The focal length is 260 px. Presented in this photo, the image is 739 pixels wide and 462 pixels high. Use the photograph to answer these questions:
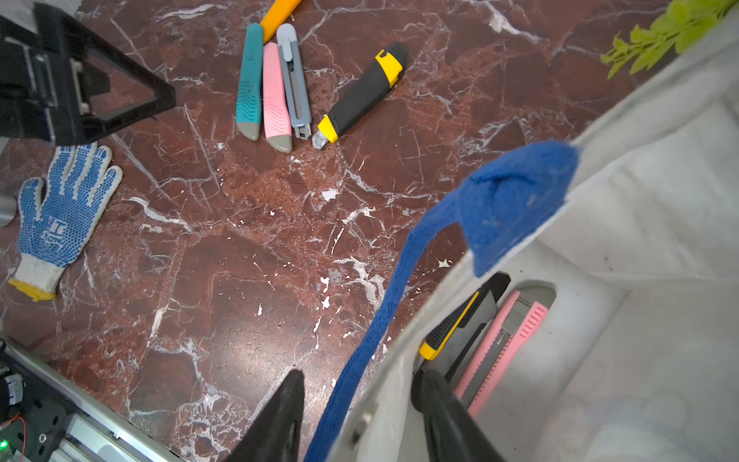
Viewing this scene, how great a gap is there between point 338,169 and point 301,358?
21.6 centimetres

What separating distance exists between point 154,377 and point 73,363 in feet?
0.414

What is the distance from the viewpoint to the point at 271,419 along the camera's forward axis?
0.070 metres

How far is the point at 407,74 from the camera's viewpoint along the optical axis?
1.101ft

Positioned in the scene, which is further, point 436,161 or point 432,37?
point 432,37

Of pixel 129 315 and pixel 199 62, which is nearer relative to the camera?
pixel 129 315

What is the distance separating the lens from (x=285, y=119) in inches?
13.25

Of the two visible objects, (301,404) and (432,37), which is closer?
(301,404)

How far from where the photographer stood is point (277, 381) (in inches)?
11.81

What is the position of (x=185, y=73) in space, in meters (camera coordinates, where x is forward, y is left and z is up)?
(0.390, 0.264, 0.224)

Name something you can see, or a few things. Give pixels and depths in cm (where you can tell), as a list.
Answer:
- black-yellow knife (459, 323): 26.2 cm
- pouch (659, 208)
- pink knife (504, 344): 26.1 cm

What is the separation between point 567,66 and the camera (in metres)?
0.307

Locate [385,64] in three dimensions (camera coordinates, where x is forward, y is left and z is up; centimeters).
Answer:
(32.1, -3.1, 19.5)

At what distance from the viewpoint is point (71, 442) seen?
1.075 feet

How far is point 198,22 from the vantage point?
0.401 meters

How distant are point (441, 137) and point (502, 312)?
0.645 ft

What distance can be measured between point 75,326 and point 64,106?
1.155 ft

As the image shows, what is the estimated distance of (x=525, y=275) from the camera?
0.275 meters
